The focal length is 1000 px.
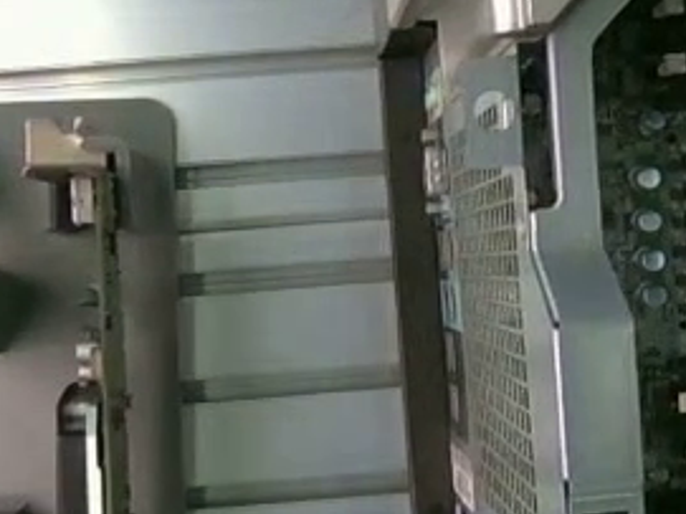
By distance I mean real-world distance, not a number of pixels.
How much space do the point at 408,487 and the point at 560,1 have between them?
206 mm

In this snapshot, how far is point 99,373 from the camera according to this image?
0.285m

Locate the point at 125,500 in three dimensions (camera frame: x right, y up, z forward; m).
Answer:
(-0.070, -0.079, 0.318)

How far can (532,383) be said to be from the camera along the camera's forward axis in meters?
0.227

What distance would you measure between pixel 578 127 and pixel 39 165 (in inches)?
5.12

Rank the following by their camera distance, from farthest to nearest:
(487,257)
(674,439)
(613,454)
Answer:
(674,439)
(487,257)
(613,454)

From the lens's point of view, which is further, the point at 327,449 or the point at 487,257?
the point at 327,449

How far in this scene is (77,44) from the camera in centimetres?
37.0

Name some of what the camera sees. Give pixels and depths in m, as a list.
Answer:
- gpu [92, 424]: 0.288 m

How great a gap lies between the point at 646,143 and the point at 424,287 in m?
0.094

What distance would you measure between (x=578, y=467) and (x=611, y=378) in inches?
0.76

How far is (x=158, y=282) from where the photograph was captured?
1.198 ft

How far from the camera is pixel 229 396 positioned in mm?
371

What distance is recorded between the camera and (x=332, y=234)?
37.2cm

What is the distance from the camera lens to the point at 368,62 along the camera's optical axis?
37.3cm

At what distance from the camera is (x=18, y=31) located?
0.369 m

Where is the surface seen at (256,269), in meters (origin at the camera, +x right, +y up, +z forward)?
(-0.032, -0.005, 0.371)

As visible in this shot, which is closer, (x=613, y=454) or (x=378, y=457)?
(x=613, y=454)
